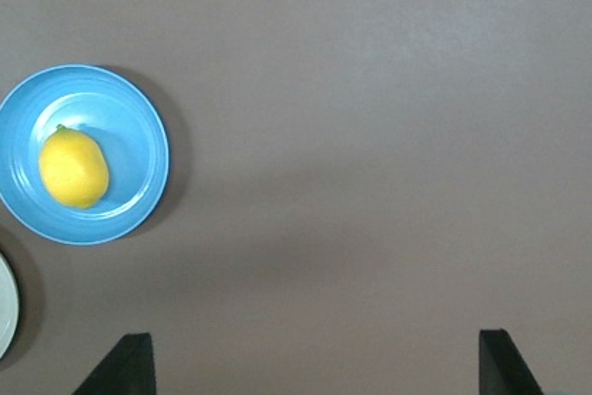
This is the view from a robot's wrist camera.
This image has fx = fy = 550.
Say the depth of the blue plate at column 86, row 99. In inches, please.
23.9 in
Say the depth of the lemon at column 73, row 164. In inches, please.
22.1 in
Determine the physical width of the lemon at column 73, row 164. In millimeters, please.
72 mm
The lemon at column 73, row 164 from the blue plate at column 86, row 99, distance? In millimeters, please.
84 mm
